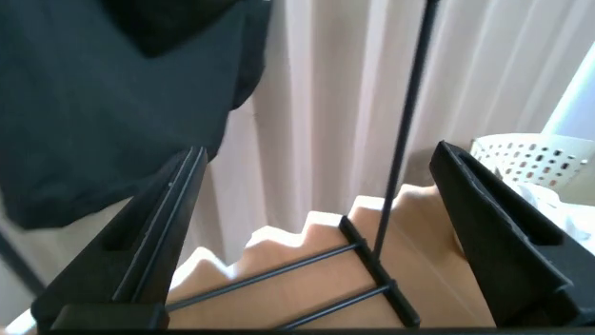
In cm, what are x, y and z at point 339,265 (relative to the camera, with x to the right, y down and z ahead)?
(13.3, 31.6, 101.2)

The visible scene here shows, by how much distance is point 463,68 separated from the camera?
3.246 feet

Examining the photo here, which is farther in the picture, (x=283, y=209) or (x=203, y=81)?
(x=283, y=209)

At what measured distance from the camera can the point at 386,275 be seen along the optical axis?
93.9 cm

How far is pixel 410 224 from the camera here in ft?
3.800

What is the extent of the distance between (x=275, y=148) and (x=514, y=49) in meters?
0.855

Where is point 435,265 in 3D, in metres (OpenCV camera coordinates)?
(0.443, 0.315, 1.008)

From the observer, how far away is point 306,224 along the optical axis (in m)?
1.157

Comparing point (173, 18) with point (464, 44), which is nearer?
point (173, 18)

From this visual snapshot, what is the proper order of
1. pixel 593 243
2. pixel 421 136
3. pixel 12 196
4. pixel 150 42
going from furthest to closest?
pixel 421 136
pixel 593 243
pixel 150 42
pixel 12 196

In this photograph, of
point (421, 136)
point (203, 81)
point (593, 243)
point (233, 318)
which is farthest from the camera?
point (421, 136)

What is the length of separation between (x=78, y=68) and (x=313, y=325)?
0.802 m

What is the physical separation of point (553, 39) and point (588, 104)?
388 mm

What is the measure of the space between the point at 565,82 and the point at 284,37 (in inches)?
47.14

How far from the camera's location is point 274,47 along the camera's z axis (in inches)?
28.00

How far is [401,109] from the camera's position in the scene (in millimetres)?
997

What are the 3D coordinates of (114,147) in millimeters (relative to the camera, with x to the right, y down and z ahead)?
(-198, -21, 333)

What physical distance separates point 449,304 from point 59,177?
38.41 inches

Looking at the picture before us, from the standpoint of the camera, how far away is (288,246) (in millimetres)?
1078

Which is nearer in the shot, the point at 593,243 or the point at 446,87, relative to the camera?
the point at 593,243

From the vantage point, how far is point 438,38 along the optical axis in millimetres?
909

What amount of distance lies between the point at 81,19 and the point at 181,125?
0.505ft

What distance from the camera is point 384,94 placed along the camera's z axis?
980 millimetres
